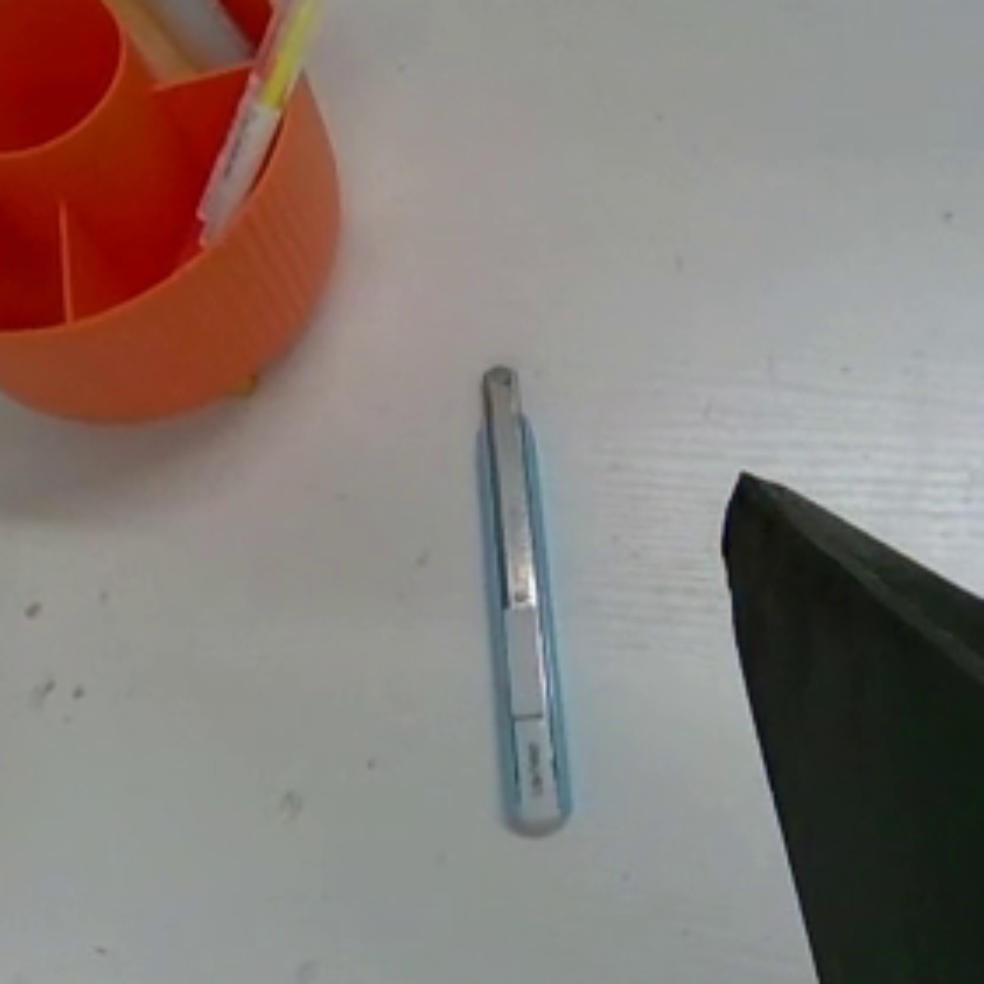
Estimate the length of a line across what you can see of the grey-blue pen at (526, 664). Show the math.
Actual size ≈ 14.3 cm
Opposite edges: (503, 368), (540, 832)
Size in the image = √((540 - 503)² + (832 - 368)²) = 465 px
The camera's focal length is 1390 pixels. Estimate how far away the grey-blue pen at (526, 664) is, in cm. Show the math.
Distance = focal length × actual size / size in the image = 1390 × 14.3 / 465 = 42.7 cm
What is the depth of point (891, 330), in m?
0.435
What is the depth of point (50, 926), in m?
0.407
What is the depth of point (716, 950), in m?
0.370
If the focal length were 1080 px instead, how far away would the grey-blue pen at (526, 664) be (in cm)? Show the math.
Distance = focal length × actual size / size in the image = 1080 × 14.3 / 465 = 33.2 cm
